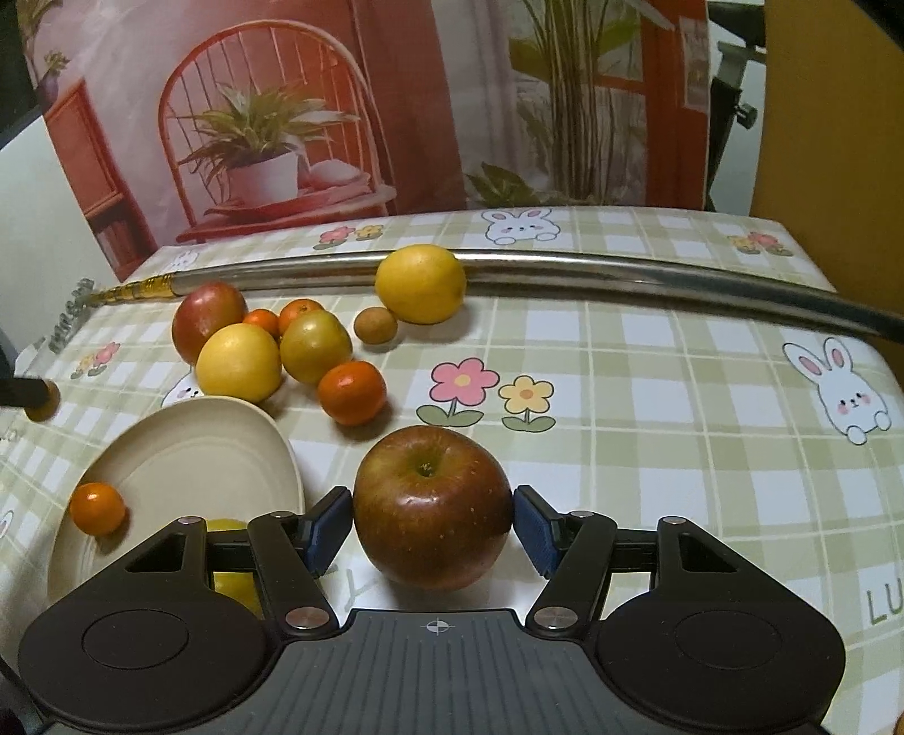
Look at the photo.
Q1. Raising the minimum range of a depth filter until one of the dark red apple or the brown fruit at 374,324 is dropped, which goes first?
(1) the brown fruit
(2) the dark red apple
A1. (2) the dark red apple

Q2. Sliding a ruler held flat across the picture from its bottom edge upward, which of the brown fruit at 374,324 or the dark red apple does the ruler reach first?
(1) the dark red apple
(2) the brown fruit
A2. (1) the dark red apple

